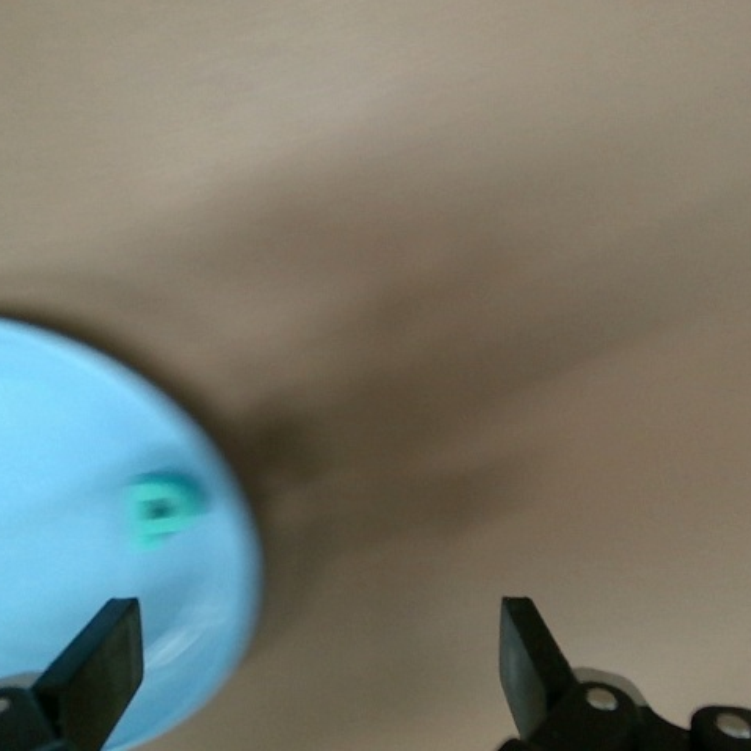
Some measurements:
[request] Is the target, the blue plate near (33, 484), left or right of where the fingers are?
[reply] left
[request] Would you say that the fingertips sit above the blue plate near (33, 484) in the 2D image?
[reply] no
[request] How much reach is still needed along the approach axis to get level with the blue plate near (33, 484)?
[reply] about 2.7 in
